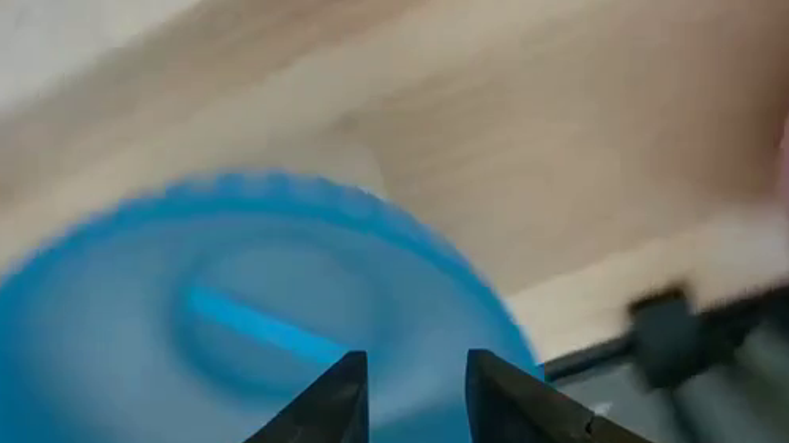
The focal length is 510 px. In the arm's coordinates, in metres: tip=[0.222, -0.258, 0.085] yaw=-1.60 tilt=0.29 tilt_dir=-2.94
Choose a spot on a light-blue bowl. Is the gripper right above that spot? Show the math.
Light-blue bowl: at (175, 317)
Going straight down, the gripper lands at: (384, 193)
Error right in the picture ≈ -0.082 m
Error up in the picture ≈ -0.046 m
Picture right, in the arm's axes = (cos(yaw), sin(yaw)) = (cos(-1.60), sin(-1.60)) = (-0.029, -1.000)
Picture up, in the arm's axes = (-sin(yaw), cos(yaw)) = (1.000, -0.029)
Move = error right × picture right + error up × picture up = -0.082 × (-0.029, -1.000) + (-0.046) × (1.000, -0.029) = (-0.044, 0.083) m
New position = tip + move = (0.222, -0.258) + (-0.044, 0.083) = (0.178, -0.175) m
Distance to move = √((-0.044)² + 0.083²) = 0.094 m
Lined up (within 0.02 m)? 0.094 ≥ 0.02, so no
